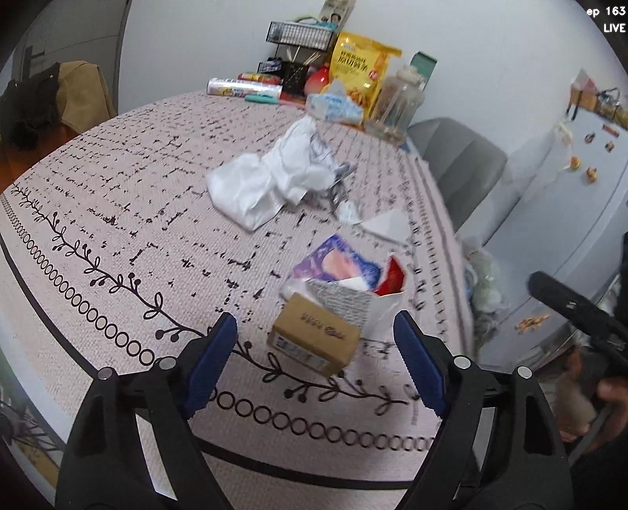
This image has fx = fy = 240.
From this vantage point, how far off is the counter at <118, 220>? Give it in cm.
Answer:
I'd say 16 cm.
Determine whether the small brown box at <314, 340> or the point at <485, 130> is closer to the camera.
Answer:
The small brown box at <314, 340>, I think.
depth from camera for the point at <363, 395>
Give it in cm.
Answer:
Approximately 13 cm.
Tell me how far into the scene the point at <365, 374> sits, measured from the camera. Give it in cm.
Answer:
It's roughly 14 cm from the lens.
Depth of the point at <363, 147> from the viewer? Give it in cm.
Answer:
The depth is 47 cm.
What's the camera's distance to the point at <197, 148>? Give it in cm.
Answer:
The point at <197, 148> sits about 28 cm away.
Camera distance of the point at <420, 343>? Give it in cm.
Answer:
It's 8 cm away.
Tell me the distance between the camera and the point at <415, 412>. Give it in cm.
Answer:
About 13 cm from the camera.
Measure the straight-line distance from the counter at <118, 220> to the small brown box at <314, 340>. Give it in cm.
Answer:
~20 cm
